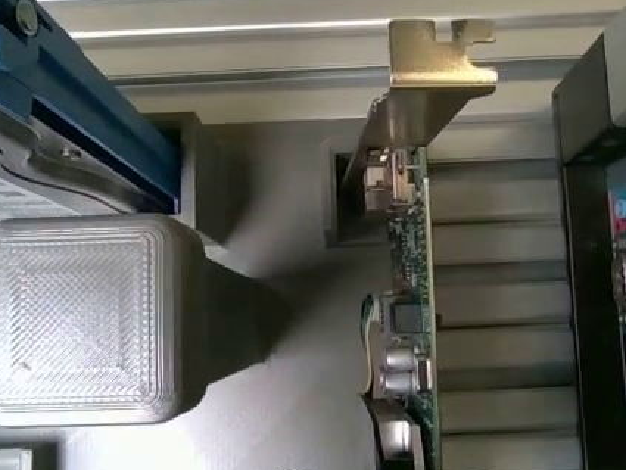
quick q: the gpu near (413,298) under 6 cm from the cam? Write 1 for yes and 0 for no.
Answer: 0
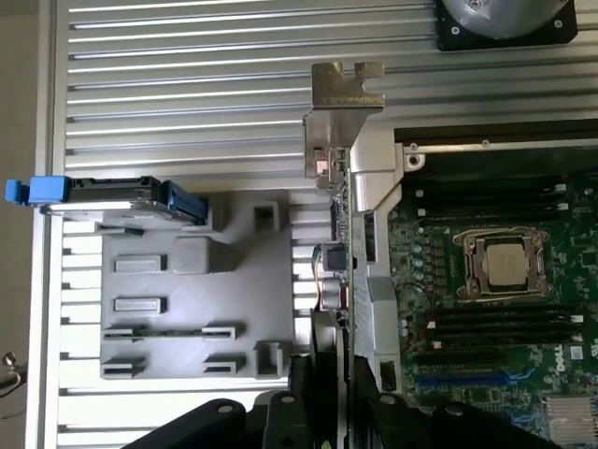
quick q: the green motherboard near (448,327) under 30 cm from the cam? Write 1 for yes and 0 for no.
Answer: 0
